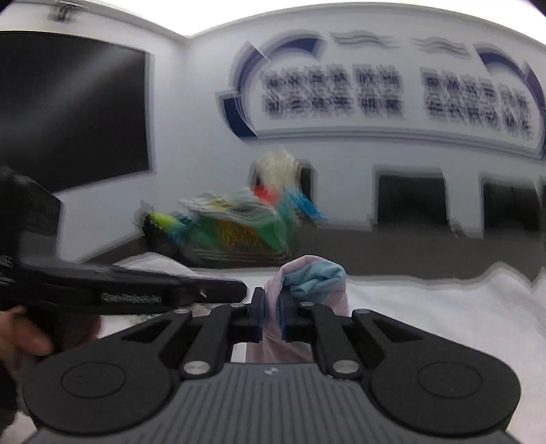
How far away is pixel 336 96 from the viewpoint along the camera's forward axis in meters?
2.16

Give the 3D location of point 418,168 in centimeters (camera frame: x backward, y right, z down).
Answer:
(-209.0, 140.3, -60.6)

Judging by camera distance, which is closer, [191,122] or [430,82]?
[430,82]

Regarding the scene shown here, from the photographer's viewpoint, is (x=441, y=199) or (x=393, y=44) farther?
(x=393, y=44)

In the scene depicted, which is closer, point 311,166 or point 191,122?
point 311,166

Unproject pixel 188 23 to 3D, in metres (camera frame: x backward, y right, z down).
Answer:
(-2.168, -0.990, -2.490)

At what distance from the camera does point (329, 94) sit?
7.146 feet

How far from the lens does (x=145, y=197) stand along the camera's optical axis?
2.42 meters

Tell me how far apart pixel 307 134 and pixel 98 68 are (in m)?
2.17

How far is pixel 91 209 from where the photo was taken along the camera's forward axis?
181.6 centimetres

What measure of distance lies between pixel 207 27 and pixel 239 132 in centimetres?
153.6

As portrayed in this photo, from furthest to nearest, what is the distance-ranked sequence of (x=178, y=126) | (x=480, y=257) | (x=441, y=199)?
1. (x=178, y=126)
2. (x=441, y=199)
3. (x=480, y=257)

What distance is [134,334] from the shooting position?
2.68 inches

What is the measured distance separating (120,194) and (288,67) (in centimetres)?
208.2

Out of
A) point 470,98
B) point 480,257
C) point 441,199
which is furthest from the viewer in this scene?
point 470,98

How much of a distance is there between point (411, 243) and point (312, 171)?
47.11 inches

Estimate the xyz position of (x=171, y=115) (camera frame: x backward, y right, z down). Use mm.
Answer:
(-2581, -1154, -1347)

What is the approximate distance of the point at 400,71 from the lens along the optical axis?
185.4cm

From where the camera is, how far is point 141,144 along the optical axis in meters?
2.26

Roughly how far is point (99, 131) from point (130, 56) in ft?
2.98

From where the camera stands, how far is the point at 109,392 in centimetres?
4.1

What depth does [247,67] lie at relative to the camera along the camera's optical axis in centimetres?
233.8

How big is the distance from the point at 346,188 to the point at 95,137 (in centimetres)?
239.7
